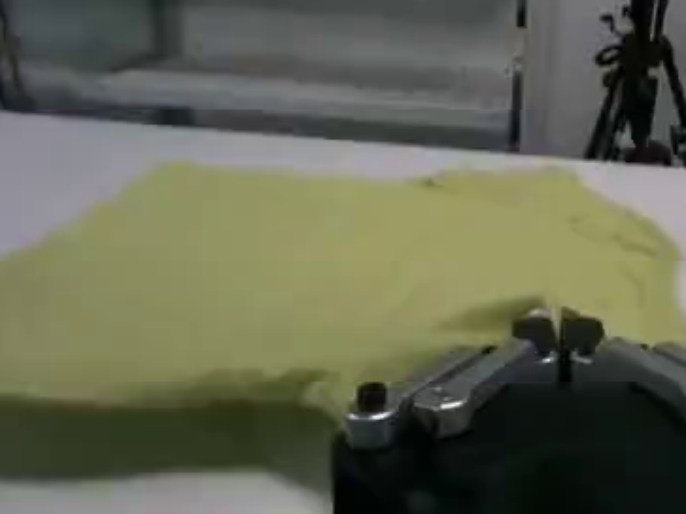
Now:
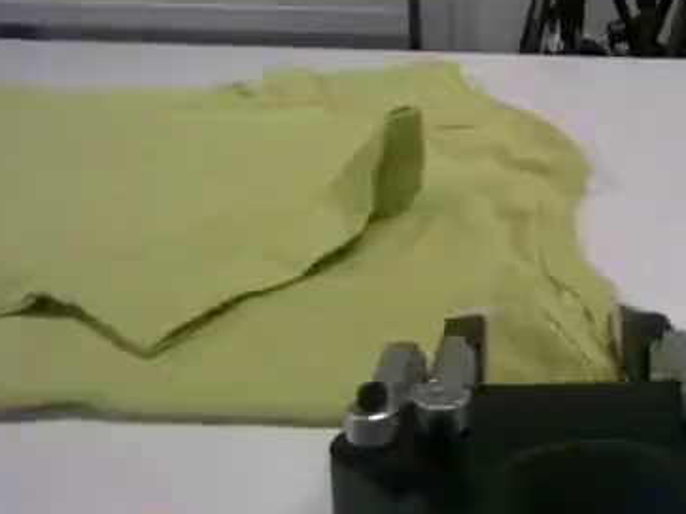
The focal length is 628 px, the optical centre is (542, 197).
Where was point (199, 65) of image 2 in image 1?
[382, 160]
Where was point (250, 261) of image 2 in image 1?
[481, 302]
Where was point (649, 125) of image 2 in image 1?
out of view
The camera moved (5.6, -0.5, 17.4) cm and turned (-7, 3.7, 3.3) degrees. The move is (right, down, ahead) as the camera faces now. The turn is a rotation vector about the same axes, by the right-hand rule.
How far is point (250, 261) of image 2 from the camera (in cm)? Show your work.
In image 1: (481, 302)
Lens distortion: small
With the camera's turn undone = (481, 302) rotated by (7, -3.7, -3.3) degrees = (445, 229)
Disparity in x = 445 - 250 = 195 px
Pixels from centre = 445 - 542 = -97 px
Depth = (focal length * move right - pixels from centre * move ahead) / disparity = (628 * 5.6 - (-97) * 17.4) / 195 = (3516.8 - (-1687.8)) / 195 = 5204.6 / 195 = 26.7 cm
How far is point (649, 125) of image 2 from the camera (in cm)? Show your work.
In image 1: out of view, so can't triangulate
Depth by eye: about 44.6 cm
